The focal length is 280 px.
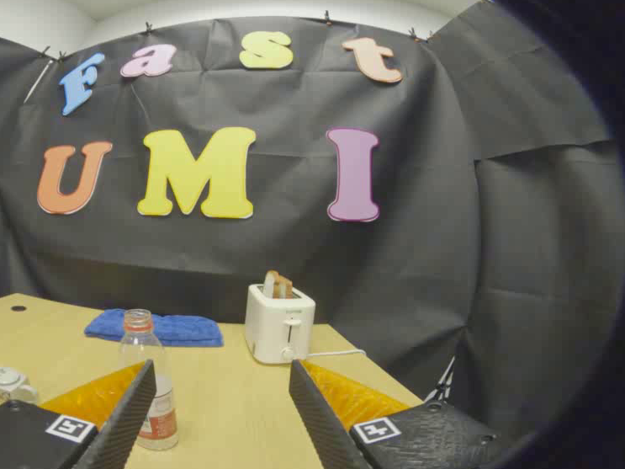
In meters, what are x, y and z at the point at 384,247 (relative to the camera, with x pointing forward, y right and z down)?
(0.770, 0.214, 0.039)

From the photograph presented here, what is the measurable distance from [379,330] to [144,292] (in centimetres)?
74.4

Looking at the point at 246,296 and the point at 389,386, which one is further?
the point at 246,296

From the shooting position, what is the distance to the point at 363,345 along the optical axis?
761mm

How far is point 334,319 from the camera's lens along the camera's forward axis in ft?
2.635

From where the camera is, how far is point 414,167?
76.4 centimetres

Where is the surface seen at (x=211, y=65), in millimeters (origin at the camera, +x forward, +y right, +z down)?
(768, -306, -722)

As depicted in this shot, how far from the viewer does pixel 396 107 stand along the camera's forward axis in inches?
30.17

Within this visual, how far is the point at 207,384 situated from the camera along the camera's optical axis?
0.408 metres

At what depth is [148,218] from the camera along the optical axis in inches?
27.92

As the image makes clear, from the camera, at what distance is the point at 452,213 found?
0.757 m

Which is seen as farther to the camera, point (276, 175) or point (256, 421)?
point (276, 175)

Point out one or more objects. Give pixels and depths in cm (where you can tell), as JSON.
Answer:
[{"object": "white toaster", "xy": [279, 321], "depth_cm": 53.4}, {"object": "water bottle", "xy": [161, 426]}, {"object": "teapot", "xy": [7, 382]}, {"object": "folded blue cloth", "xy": [158, 328]}]

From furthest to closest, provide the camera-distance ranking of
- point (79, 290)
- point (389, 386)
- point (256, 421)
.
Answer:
1. point (79, 290)
2. point (389, 386)
3. point (256, 421)

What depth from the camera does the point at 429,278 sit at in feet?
2.484

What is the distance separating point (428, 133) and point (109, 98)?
1169mm

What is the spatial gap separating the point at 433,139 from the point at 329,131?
35.3 cm

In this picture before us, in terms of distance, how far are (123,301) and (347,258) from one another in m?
0.729
